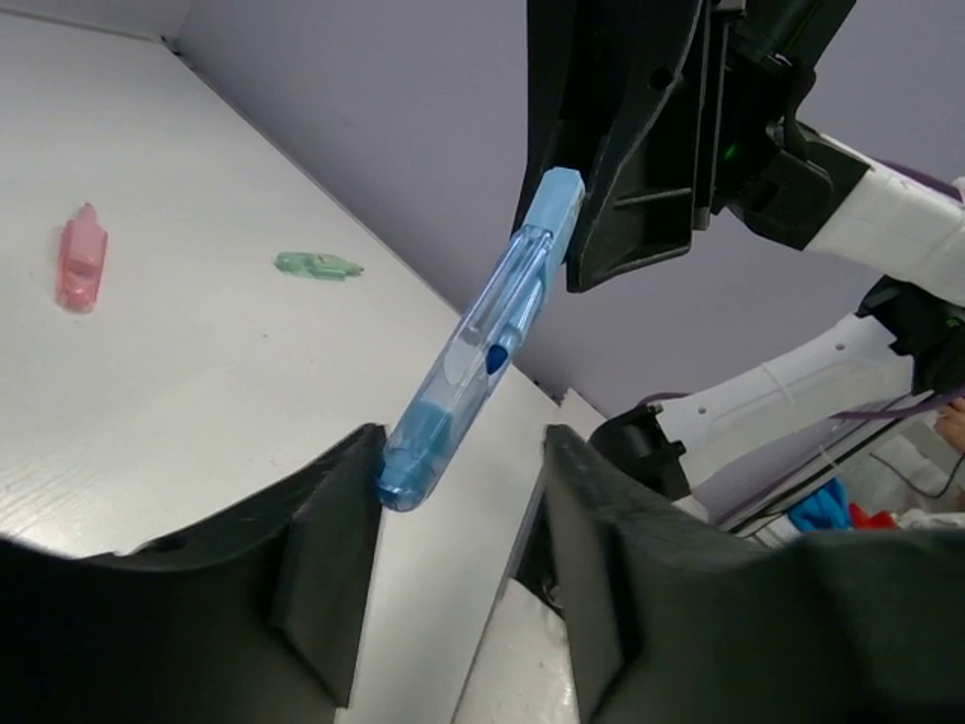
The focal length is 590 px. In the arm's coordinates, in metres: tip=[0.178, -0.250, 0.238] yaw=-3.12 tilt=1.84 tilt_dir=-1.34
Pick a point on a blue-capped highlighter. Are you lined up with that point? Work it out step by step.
Blue-capped highlighter: pixel (490, 332)
Spot straight below the gripper: (463, 434)
Error right in the picture ~ -0.011 m (as if seen from straight overhead; perspective puts the point's pixel right of the landing spot)
Error up in the picture ~ 0.002 m
Picture right, in the arm's axes = (cos(yaw), sin(yaw)) = (cos(-3.12), sin(-3.12)) = (-1.000, -0.022)
Picture up, in the arm's axes = (-sin(yaw), cos(yaw)) = (0.022, -1.000)
Move = error right * picture right + error up * picture up = -0.011 * (-1.000, -0.022) + 0.002 * (0.022, -1.000) = (0.011, -0.002) m
New position = tip + move = (0.178, -0.250) + (0.011, -0.002) = (0.189, -0.252) m
Distance to move = sqrt(0.011**2 + (-0.002)**2) = 0.011 m
Lined up (within 0.02 m)? 0.011 < 0.02, so yes
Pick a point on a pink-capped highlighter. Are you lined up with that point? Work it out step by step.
Pink-capped highlighter: pixel (85, 240)
Spot straight below the gripper: (463, 434)
Error right in the picture ~ -0.196 m
Error up in the picture ~ 0.284 m
Picture right, in the arm's axes = (cos(yaw), sin(yaw)) = (cos(-3.12), sin(-3.12)) = (-1.000, -0.022)
Picture up, in the arm's axes = (-sin(yaw), cos(yaw)) = (0.022, -1.000)
Move = error right * picture right + error up * picture up = -0.196 * (-1.000, -0.022) + 0.284 * (0.022, -1.000) = (0.202, -0.280) m
New position = tip + move = (0.178, -0.250) + (0.202, -0.280) = (0.380, -0.530) m
Distance to move = sqrt(0.202**2 + (-0.280)**2) = 0.345 m
Lined up (within 0.02 m)? 0.345 >= 0.02, so no
